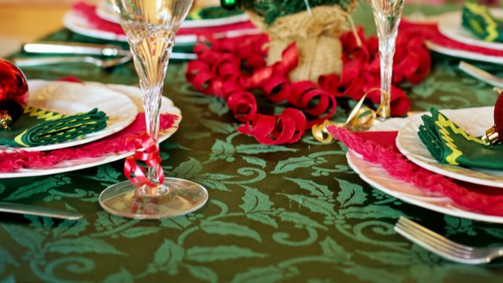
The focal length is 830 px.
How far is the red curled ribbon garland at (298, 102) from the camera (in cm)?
109.0
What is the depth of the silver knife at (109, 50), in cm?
127.1
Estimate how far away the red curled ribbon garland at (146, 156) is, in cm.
72.2
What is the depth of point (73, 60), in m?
1.226
